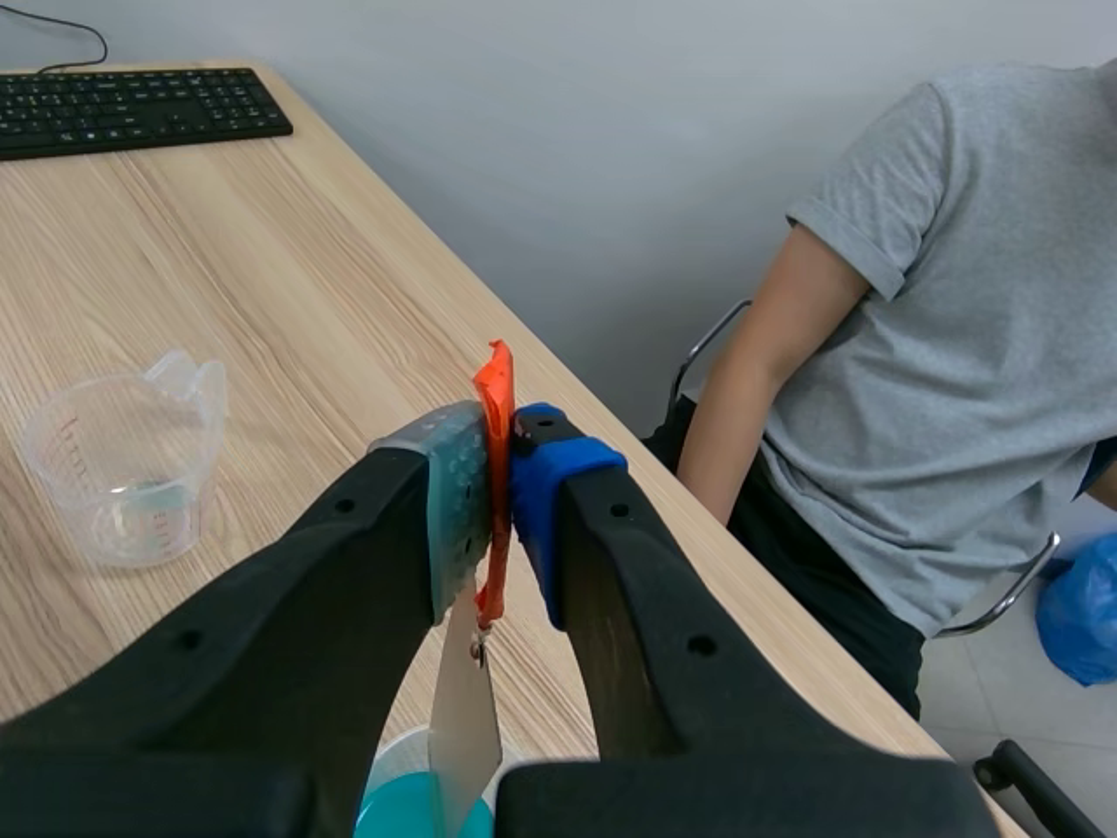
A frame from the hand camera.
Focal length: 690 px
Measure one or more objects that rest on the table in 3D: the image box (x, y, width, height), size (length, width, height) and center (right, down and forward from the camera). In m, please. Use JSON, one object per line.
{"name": "clear plastic measuring cup", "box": [23, 351, 202, 216], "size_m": [0.113, 0.101, 0.082], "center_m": [-0.242, 0.027, 0.414]}

